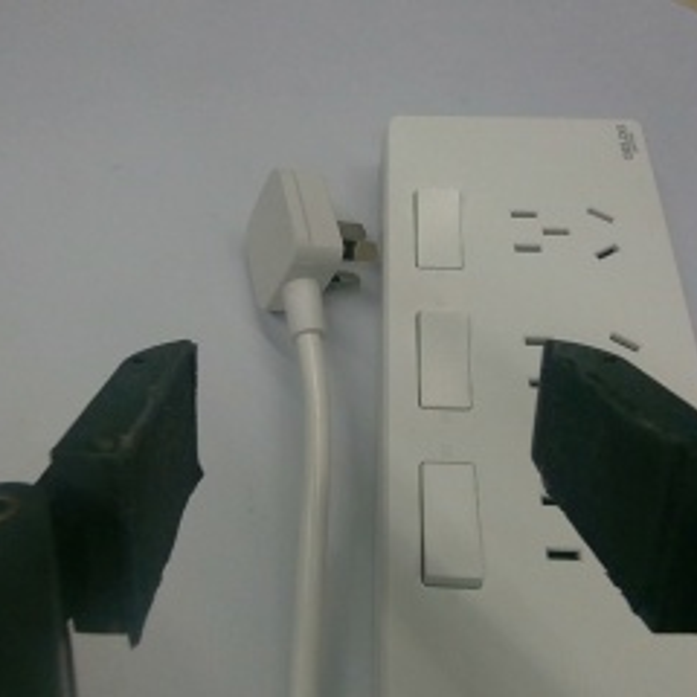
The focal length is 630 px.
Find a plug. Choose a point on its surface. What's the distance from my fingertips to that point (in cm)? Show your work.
Where the fingertips would meet: pixel (359, 384), depth ≈ 11.2 cm
Plug: pixel (303, 245), depth ≈ 18.0 cm
Forward = object depth - fingertip depth = 18.0 - 11.2 = 6.8 cm
Right of the fingertips ≈ -1.1 cm
Down from the fingertips ≈ -3.6 cm
Total distance = sqrt(forward^2 + right^2 + down^2) = sqrt(6.8^2 + (-1.1)^2 + (-3.6)^2) = 7.8 cm
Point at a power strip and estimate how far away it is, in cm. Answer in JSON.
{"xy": [527, 239], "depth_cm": 18.9}
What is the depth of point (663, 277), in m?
0.181
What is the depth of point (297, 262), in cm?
18.3
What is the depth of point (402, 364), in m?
0.173
